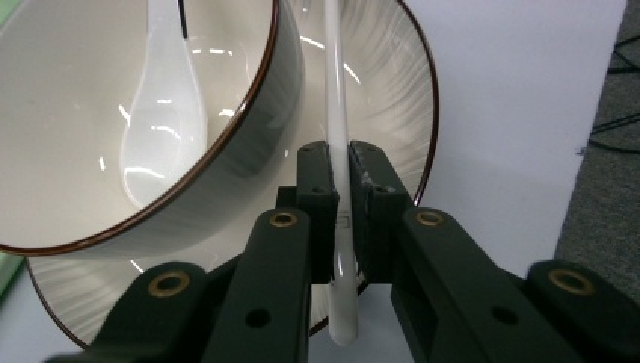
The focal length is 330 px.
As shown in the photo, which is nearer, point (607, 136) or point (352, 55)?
point (352, 55)

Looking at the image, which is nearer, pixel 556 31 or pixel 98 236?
pixel 98 236

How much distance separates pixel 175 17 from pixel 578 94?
0.152 m

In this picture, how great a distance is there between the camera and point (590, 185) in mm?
690

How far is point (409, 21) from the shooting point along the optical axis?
11.8 cm

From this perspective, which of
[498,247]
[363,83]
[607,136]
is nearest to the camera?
[498,247]

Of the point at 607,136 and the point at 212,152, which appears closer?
the point at 212,152

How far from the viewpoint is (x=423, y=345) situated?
67mm

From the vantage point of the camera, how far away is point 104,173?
0.433 feet

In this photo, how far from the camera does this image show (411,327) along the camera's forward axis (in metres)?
0.072

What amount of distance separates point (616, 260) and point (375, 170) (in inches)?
31.52

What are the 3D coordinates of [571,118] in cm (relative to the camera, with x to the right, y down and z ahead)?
(9.5, -2.4, 12.3)

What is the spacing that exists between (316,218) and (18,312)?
179 millimetres

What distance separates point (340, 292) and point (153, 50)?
10.9cm

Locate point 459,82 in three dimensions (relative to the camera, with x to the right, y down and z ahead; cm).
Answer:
(6.0, -4.2, 13.9)

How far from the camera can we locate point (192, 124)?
0.124 meters

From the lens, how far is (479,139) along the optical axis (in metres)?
0.130

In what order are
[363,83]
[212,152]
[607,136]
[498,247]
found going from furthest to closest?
[607,136] > [363,83] > [498,247] > [212,152]

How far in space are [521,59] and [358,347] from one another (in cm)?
13.1

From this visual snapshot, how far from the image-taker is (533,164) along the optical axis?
12.2cm

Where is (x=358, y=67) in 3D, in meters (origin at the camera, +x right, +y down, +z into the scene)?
(0.017, -0.050, 0.143)

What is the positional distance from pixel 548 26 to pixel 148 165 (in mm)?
174

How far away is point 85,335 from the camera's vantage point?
0.383 ft
